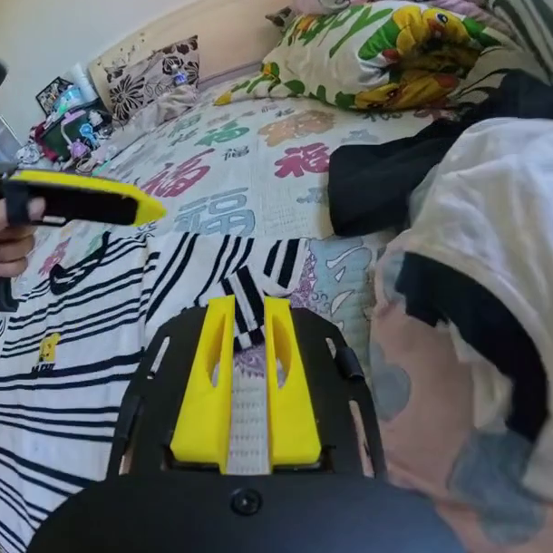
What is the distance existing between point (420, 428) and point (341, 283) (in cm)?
14.3

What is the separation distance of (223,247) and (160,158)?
498mm

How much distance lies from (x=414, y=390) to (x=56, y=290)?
1.723ft

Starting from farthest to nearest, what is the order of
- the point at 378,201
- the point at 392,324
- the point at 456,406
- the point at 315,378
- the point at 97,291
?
the point at 97,291 → the point at 378,201 → the point at 392,324 → the point at 456,406 → the point at 315,378

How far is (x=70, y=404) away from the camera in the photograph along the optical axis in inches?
8.08

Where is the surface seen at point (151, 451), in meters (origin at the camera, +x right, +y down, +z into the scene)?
(-0.031, 0.045, 0.050)

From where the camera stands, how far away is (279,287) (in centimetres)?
24.2

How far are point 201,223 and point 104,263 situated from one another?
17.7cm

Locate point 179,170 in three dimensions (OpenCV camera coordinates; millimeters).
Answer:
(-196, -225, 488)

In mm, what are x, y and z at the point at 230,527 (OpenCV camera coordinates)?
(-7, 48, 34)

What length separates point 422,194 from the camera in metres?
0.206

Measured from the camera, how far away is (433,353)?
12.5cm

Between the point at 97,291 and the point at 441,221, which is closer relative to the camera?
the point at 441,221

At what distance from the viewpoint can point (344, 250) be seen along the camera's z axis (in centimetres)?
25.4

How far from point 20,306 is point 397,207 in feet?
2.304

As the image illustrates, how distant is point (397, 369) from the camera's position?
0.469 feet

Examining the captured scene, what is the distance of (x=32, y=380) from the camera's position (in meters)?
0.240

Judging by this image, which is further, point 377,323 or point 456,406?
point 377,323

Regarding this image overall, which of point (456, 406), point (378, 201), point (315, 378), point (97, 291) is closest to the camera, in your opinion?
point (315, 378)

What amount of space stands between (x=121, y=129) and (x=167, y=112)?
0.304 meters

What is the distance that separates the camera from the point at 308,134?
1.481ft

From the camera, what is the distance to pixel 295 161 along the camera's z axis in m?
0.389
